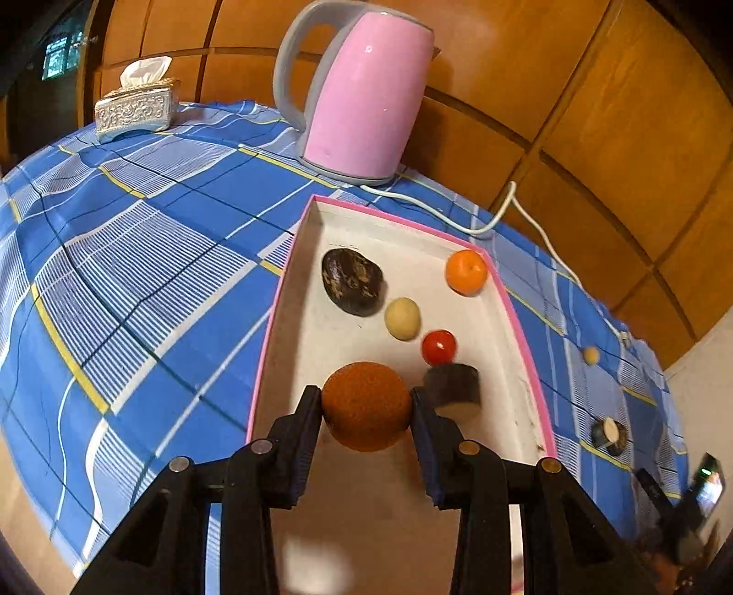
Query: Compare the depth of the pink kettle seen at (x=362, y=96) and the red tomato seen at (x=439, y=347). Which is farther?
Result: the pink kettle
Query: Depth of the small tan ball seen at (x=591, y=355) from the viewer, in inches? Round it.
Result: ~11 in
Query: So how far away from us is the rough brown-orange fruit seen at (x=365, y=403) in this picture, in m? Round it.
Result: ~0.10 m
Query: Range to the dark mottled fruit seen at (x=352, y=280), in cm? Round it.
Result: ~18 cm
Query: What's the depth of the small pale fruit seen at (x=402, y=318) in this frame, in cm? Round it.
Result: ~19 cm
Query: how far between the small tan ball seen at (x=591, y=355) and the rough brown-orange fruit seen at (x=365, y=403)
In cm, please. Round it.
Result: ~36 cm
